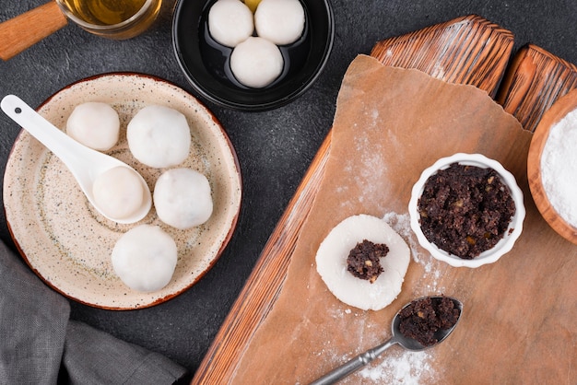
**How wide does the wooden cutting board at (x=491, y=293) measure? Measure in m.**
0.244m.

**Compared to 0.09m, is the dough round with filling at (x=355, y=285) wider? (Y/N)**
N.

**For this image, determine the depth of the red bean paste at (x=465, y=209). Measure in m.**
0.617m.

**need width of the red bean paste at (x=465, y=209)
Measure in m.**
0.067m.

